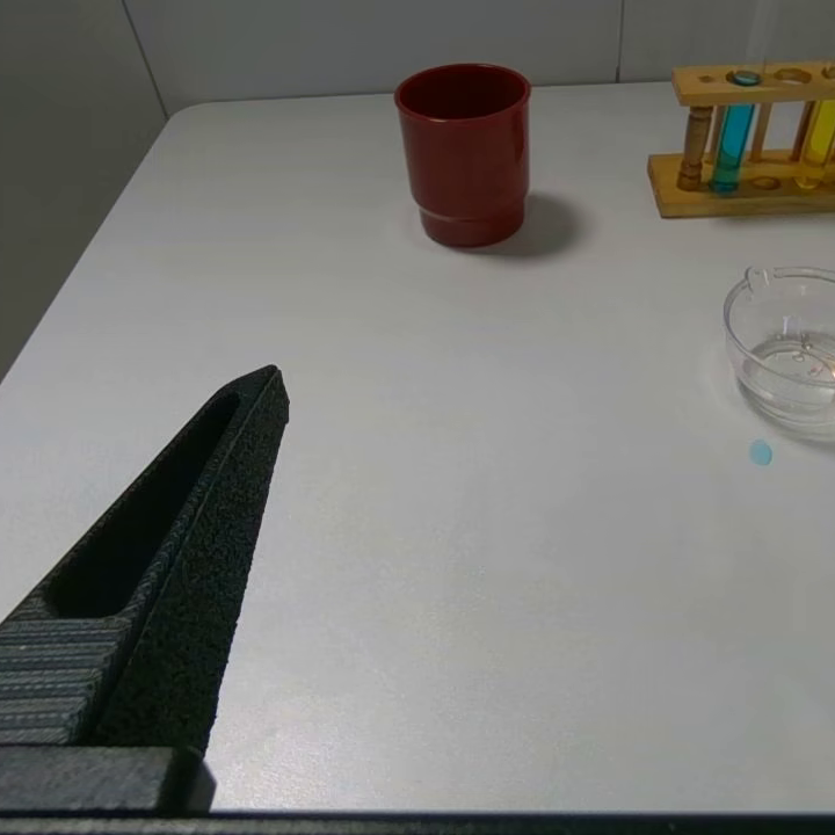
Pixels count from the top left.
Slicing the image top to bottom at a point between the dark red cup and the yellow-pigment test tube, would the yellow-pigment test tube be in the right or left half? Right
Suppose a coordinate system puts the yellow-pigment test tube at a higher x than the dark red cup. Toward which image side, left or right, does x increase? Right
